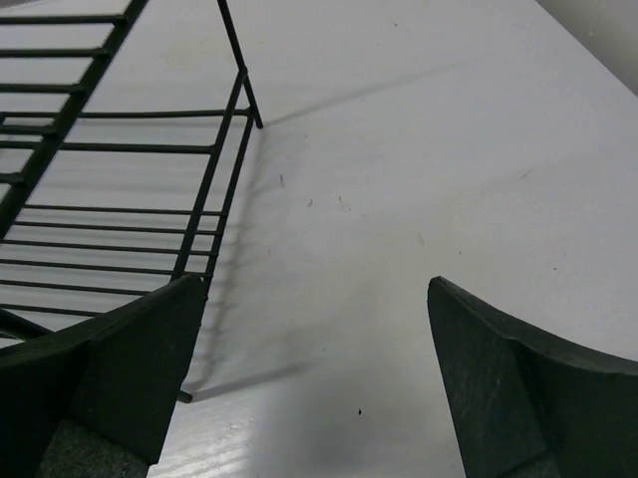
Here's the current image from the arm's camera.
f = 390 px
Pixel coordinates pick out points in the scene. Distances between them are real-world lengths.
Q1. need distance pixel 276,86 to pixel 497,437
A1. ~0.304 metres

Q2. Depth check: is pixel 406,60 in front of pixel 301,217 from the camera's point of view? Answer yes or no.
A2. no

Q3. Quick one: depth of pixel 276,86?
A3. ~0.325 metres

Q4. Which is closer: pixel 176,317, pixel 358,285?
A4. pixel 176,317

Q5. With pixel 497,437 as zero, what's the depth of pixel 225,173?
A5. ~0.193 metres

Q6. How far apart are pixel 406,60 and pixel 176,317 in real space, point to point?
A6. ~0.291 metres

